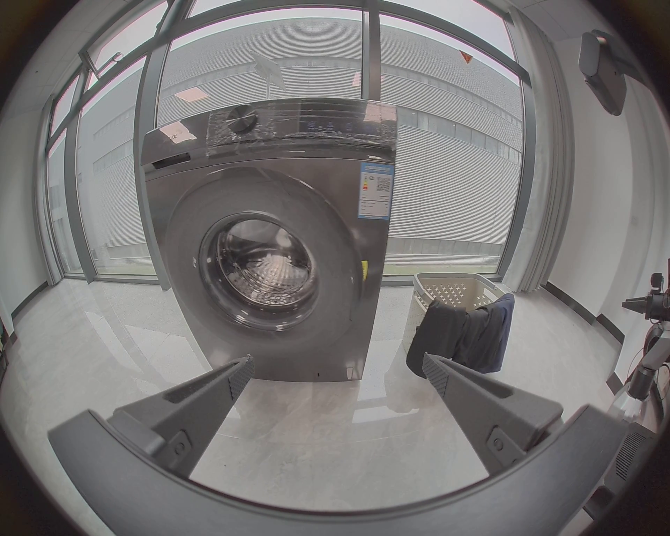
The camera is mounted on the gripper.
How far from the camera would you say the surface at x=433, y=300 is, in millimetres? The camera is 517 mm from the surface at x=433, y=300.
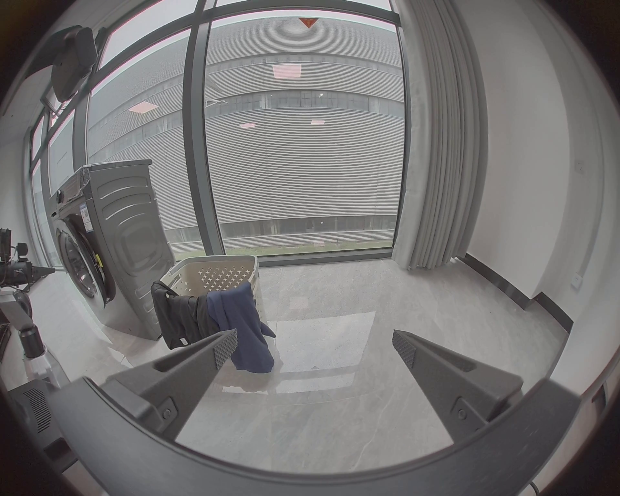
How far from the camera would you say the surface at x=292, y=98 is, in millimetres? The camera is 859 mm from the surface at x=292, y=98.
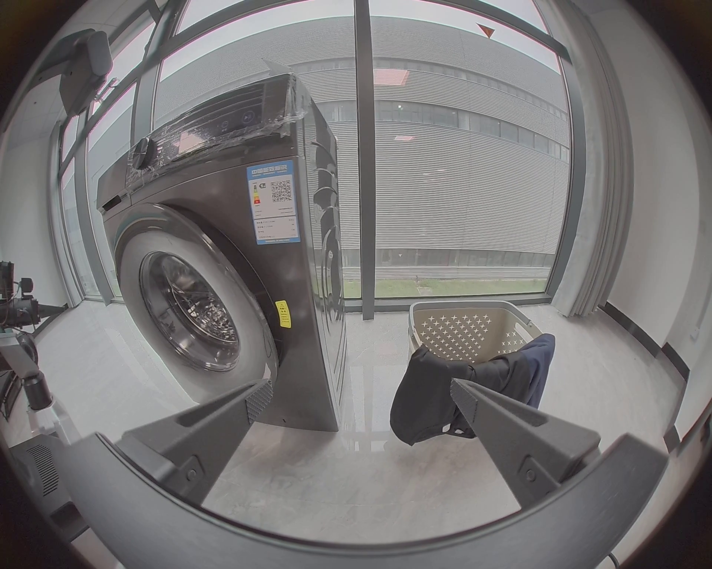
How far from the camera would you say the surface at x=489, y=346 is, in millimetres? The camera is 616 mm from the surface at x=489, y=346.
